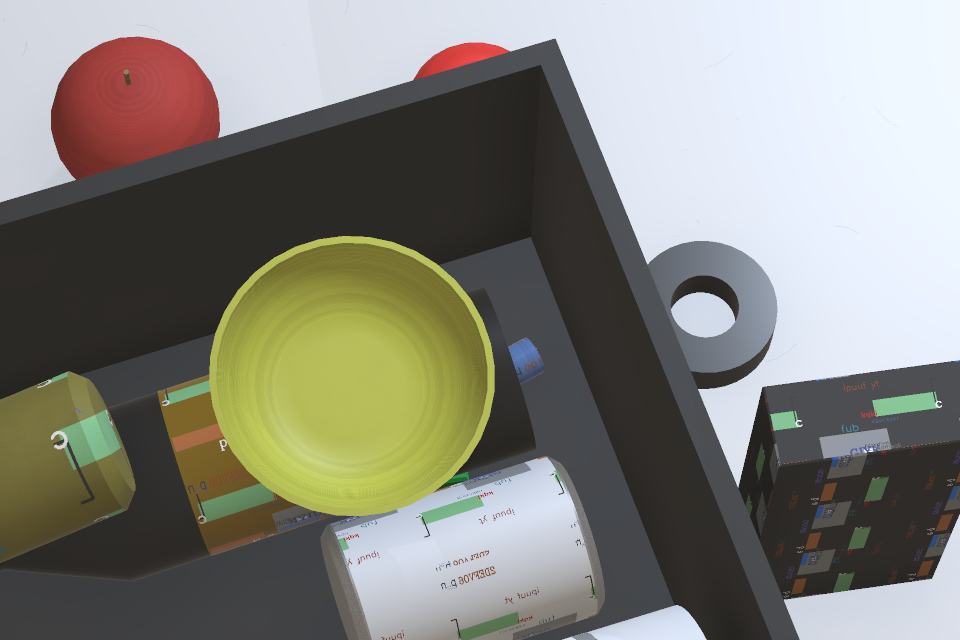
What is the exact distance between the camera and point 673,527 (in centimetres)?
132.6

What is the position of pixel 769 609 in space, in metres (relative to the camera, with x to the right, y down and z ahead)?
(0.114, 0.114, 1.203)

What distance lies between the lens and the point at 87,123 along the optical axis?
140.8 cm

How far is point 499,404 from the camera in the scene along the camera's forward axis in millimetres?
1313

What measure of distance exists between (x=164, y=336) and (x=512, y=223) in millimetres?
171

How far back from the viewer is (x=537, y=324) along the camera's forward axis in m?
1.437

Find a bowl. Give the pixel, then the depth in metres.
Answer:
(352, 376), 1.303 metres

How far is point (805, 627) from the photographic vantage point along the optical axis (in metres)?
1.379

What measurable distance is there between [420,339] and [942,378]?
22.4cm

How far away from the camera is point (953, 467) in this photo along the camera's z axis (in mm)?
1260

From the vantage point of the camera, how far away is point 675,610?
4.133 ft

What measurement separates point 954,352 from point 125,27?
435 millimetres

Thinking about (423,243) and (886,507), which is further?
(423,243)

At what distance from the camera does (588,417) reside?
4.651ft

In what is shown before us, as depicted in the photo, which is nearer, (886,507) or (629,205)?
(886,507)

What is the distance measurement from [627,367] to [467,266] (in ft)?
0.508

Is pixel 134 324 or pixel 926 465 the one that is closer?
pixel 926 465

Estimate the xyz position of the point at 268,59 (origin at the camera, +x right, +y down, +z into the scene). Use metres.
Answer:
(-0.104, -0.128, 1.498)

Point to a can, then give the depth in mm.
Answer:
(469, 561), 1310 mm
